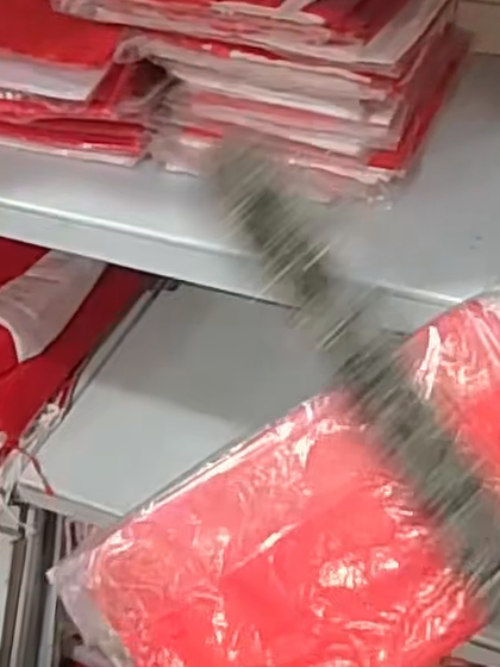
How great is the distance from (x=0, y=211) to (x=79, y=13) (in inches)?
7.75

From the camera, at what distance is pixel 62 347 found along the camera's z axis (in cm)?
94.3

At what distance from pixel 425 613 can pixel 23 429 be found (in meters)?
0.587

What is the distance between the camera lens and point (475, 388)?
431 mm

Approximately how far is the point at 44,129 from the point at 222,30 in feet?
0.554

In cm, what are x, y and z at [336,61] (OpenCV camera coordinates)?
(5.4, -16.8, 52.1)

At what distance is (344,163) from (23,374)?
0.470 m

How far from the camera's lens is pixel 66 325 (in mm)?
941

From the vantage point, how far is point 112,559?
0.406m

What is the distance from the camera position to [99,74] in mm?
581

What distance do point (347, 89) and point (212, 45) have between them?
0.306 feet

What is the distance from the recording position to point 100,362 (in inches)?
38.84

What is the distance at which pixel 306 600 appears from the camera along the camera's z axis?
1.375 feet

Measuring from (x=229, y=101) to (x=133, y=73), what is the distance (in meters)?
0.076

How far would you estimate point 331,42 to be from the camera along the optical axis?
1.688ft

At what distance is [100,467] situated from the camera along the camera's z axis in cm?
91.3

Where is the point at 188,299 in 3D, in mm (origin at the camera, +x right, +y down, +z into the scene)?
(-73, -41, 1025)

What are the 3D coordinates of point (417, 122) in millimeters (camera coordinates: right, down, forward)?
(122, -153, 610)
